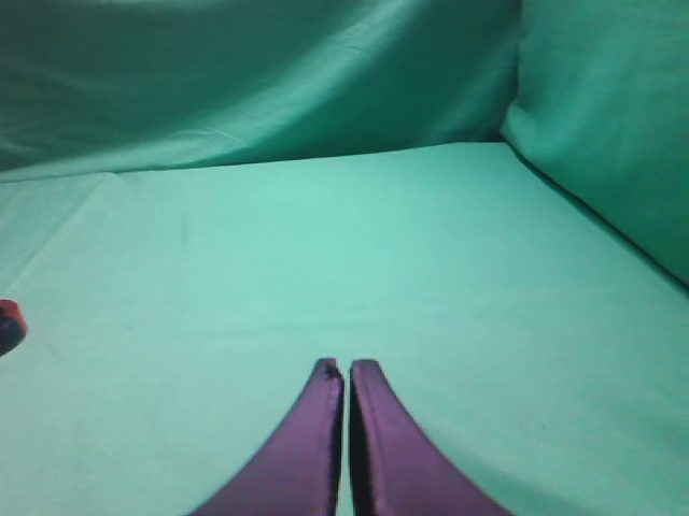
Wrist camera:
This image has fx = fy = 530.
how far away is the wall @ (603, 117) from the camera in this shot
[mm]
About 475 millimeters.
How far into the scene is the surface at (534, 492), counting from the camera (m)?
Somewhere near 0.260 meters.
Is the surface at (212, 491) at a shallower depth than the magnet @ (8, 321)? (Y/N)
Y
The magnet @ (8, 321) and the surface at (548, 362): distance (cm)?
They're about 38.6 centimeters apart.
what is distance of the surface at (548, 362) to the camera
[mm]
About 337 millimeters.
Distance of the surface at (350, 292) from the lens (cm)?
Roughly 42.2 centimeters.
